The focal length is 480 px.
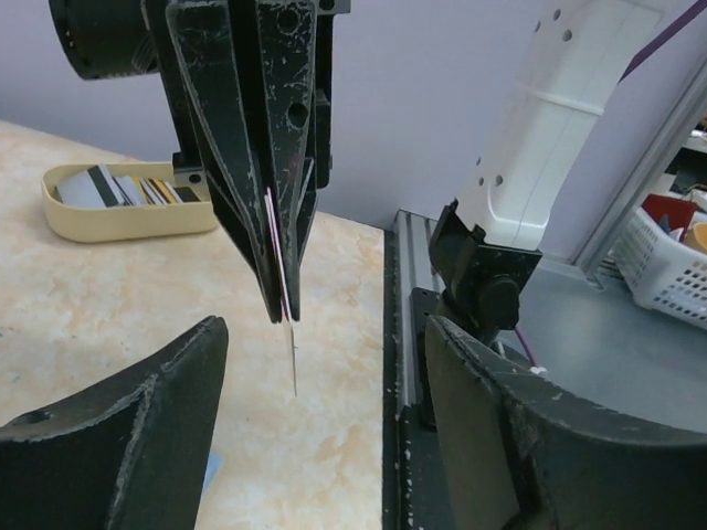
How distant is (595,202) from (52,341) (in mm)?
714

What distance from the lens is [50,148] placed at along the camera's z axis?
0.600 metres

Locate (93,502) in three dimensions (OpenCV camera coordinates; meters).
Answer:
(-0.036, 0.033, 0.063)

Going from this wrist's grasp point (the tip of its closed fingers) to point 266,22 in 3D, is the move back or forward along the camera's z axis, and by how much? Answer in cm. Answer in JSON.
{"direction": "forward", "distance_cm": 2.0}

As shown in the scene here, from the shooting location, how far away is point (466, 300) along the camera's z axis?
15.81 inches

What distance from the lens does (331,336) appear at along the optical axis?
465 mm

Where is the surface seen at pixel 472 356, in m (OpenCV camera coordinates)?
(0.026, 0.020, 0.107)

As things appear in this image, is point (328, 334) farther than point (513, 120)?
Yes

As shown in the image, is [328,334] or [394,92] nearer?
[328,334]

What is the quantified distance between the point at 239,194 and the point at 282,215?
0.061ft

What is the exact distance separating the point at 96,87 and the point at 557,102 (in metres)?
0.636

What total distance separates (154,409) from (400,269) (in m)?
0.532

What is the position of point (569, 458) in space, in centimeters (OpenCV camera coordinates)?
(2.7, 2.4, 6.1)

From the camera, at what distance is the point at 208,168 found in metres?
0.206

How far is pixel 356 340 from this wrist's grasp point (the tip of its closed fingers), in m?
0.328

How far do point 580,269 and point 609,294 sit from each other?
6.2 cm

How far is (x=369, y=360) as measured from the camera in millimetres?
453

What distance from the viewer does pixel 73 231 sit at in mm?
450

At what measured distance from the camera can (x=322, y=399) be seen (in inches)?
15.59

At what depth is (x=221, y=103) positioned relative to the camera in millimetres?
176

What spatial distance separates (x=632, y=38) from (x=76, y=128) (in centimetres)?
72.3

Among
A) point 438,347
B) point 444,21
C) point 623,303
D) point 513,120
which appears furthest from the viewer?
point 623,303

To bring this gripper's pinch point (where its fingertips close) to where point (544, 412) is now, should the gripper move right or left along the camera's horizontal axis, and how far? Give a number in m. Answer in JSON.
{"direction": "right", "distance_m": 0.039}

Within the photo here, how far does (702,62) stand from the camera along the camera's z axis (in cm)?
61.7

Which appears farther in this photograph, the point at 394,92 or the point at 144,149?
the point at 144,149

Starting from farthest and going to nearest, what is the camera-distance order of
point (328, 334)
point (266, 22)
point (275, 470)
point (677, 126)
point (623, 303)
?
point (623, 303)
point (677, 126)
point (328, 334)
point (275, 470)
point (266, 22)

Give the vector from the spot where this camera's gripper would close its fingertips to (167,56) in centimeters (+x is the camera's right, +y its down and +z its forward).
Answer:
(-6.3, -10.1, 3.2)
